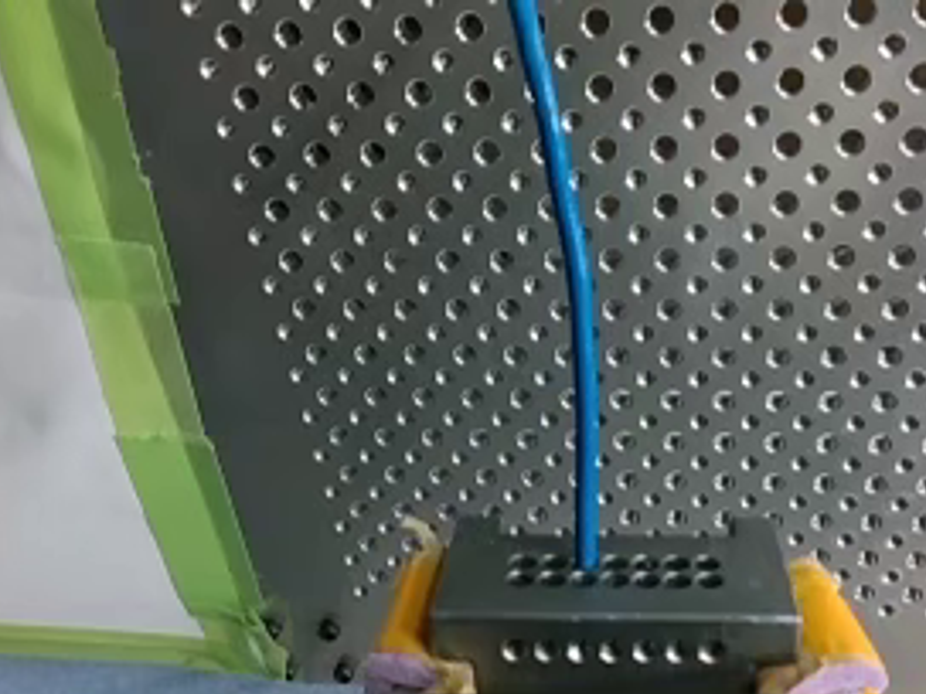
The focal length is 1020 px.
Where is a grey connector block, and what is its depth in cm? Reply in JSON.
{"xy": [611, 610], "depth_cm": 11.5}
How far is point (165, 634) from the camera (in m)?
0.53
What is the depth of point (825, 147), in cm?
33.4
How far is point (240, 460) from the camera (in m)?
0.44
